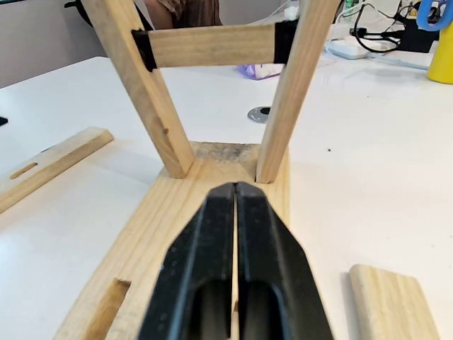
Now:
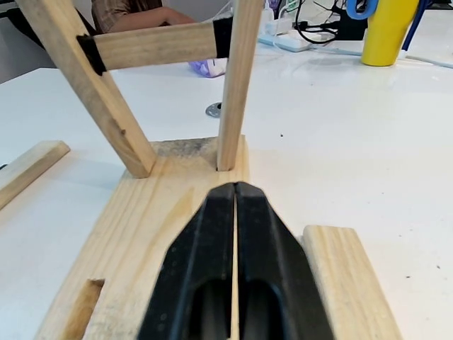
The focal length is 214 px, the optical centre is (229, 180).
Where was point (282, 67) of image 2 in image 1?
[334, 75]
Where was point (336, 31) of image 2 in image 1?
[398, 41]
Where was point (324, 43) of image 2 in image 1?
[384, 53]
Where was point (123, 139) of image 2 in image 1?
[165, 138]
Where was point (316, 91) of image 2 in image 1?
[372, 104]
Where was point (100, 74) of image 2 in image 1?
[151, 71]
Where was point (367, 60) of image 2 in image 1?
[433, 76]
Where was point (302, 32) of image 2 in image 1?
[360, 40]
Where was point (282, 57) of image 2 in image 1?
[335, 63]
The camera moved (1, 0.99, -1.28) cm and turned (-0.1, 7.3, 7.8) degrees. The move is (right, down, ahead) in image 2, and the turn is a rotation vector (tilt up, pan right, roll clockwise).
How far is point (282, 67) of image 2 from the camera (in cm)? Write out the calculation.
Match in image 1: (334, 75)
Lens distortion: small
Corrected for the turn = (334, 75) rotated by (0.1, -7.3, -7.8) degrees = (288, 69)
Shift in x = 288 - 282 = 6 px, too small to triangulate
Depth by eye ≈ 50.8 cm
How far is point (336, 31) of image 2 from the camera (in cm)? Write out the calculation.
Match in image 1: (398, 41)
Lens distortion: small
Corrected for the turn = (398, 41) rotated by (0.1, -7.3, -7.8) degrees = (340, 33)
Shift in x = 340 - 336 = 4 px, too small to triangulate
Depth by eye ≈ 64.0 cm
